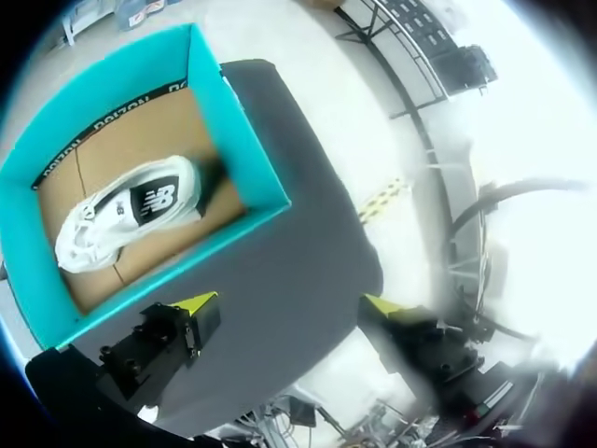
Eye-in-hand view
**Question:** Which is the more faraway one, the point at (x=412, y=168) or the point at (x=275, y=128)?
**Answer:** The point at (x=412, y=168).

**Question:** Say how far the point at (x=315, y=67) is from the point at (x=275, y=128).
**Answer:** ~5.0 ft.

**Question:** The point at (x=315, y=67) is how far from the camera?
**Answer:** ~4.2 ft.

**Question:** Does the camera see the point at (x=381, y=200) from a shorter distance than the point at (x=437, y=311)? Yes or no?
**Answer:** Yes.

**Question:** How far is the point at (x=273, y=161) to the point at (x=412, y=168)?
**Answer:** ~6.9 ft.

**Question:** I want to know how far the point at (x=262, y=317) is from the camera.
**Answer:** ~1.1 ft.

